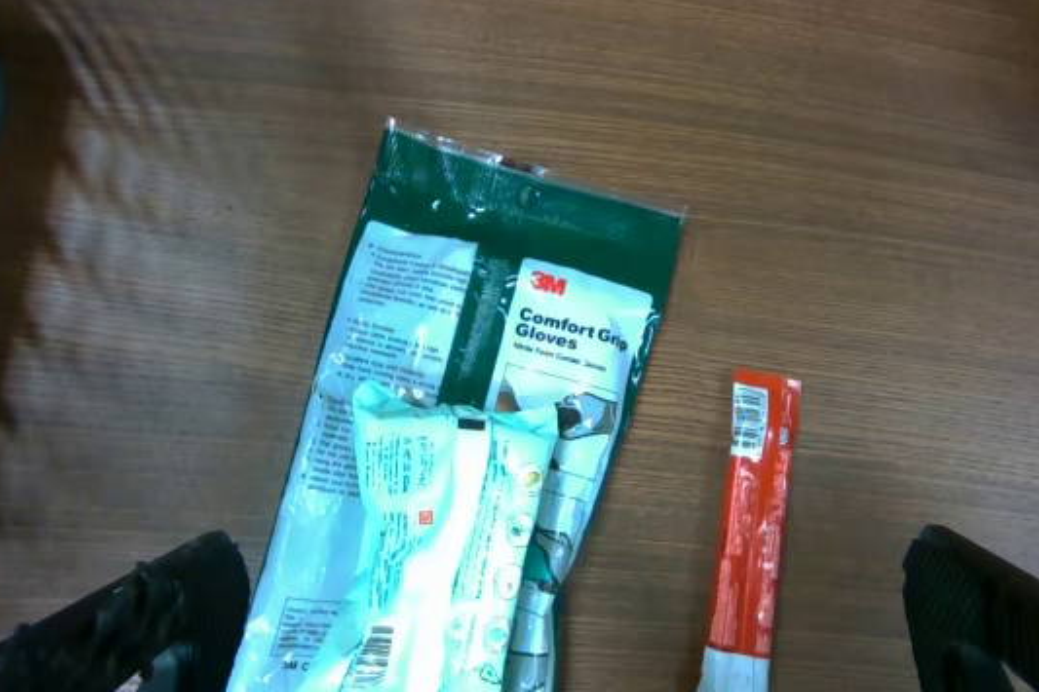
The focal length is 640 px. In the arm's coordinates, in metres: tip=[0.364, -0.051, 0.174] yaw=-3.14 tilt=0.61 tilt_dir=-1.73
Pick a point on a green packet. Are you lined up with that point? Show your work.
Green packet: at (503, 291)
Where the gripper would land if lowered vertically: (530, 486)
Offset right in the picture ≈ -0.012 m
Offset up in the picture ≈ 0.080 m
Picture right, in the arm's axes = (cos(yaw), sin(yaw)) = (cos(-3.14), sin(-3.14)) = (-1.000, -0.002)
Picture up, in the arm's axes = (-sin(yaw), cos(yaw)) = (0.002, -1.000)
Move = offset right · picture right + offset up · picture up = -0.012 · (-1.000, -0.002) + 0.080 · (0.002, -1.000) = (0.012, -0.080) m
New position = tip + move = (0.364, -0.051) + (0.012, -0.080) = (0.376, -0.131) m
Distance to move = √(0.012² + (-0.080)²) = 0.081 m
Lined up (within 0.02 m)? 0.081 ≥ 0.02, so no
